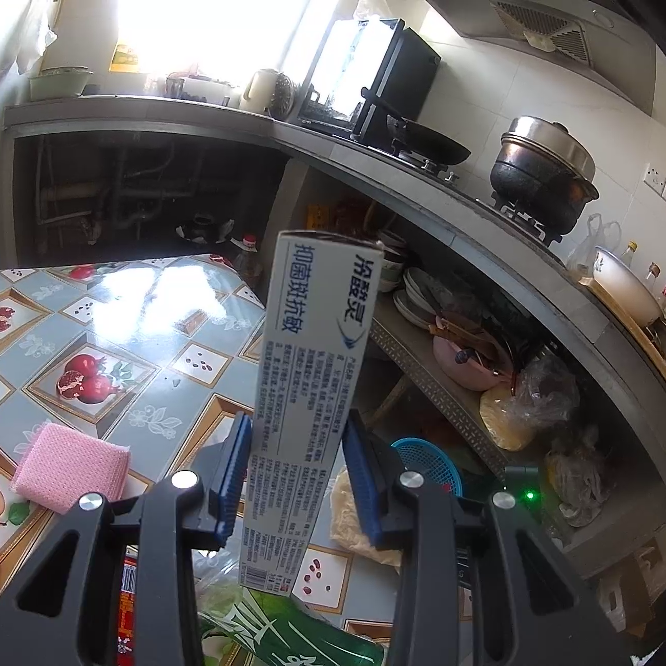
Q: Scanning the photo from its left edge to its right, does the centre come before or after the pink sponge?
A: after
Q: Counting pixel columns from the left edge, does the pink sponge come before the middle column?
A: yes
